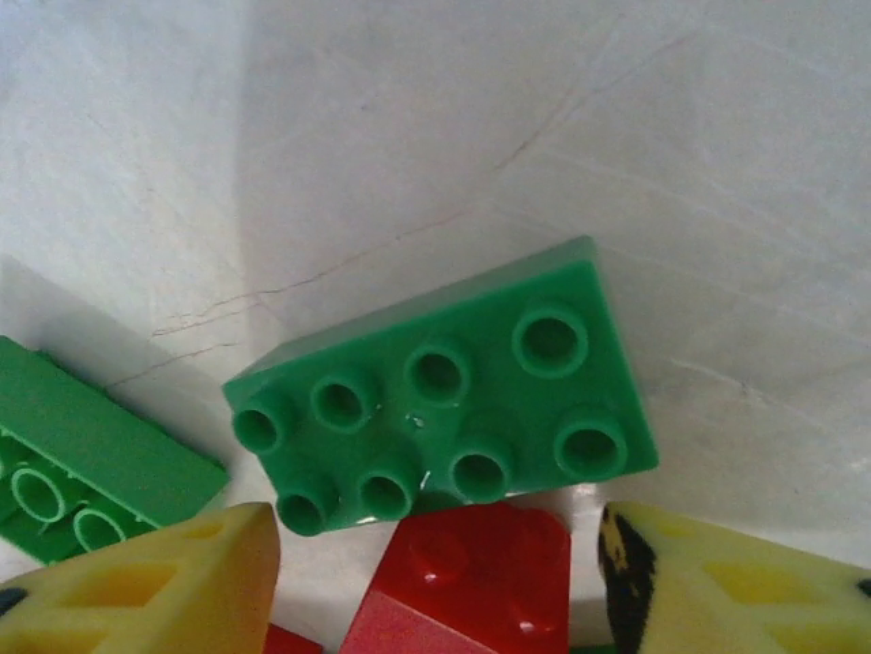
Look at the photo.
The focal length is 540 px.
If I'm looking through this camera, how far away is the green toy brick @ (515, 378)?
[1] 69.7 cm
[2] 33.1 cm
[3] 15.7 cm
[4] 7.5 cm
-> [4]
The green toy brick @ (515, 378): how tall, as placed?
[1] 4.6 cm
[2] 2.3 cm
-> [2]
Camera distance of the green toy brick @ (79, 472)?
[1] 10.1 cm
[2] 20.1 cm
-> [1]
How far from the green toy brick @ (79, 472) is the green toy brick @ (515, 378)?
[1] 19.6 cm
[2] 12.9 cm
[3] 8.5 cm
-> [3]
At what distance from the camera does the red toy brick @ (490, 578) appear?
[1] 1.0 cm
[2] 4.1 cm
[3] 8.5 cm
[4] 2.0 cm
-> [3]
